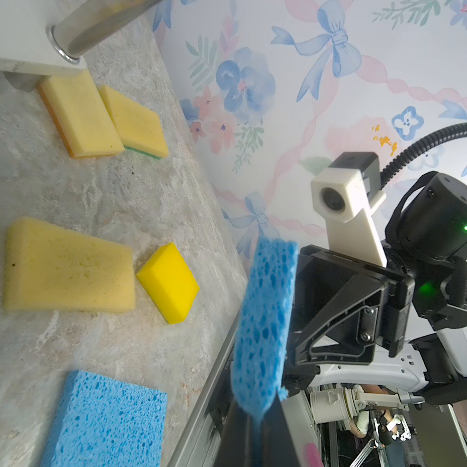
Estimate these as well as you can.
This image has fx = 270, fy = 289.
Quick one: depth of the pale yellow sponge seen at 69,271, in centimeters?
24 centimeters.

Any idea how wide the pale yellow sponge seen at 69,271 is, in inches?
3 inches.

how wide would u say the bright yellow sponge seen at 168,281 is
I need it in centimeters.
7 centimeters.

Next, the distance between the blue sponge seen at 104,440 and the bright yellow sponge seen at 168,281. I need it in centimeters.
17 centimeters.

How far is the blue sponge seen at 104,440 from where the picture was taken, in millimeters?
239 millimeters.

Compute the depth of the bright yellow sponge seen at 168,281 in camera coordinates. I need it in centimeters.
36 centimeters.

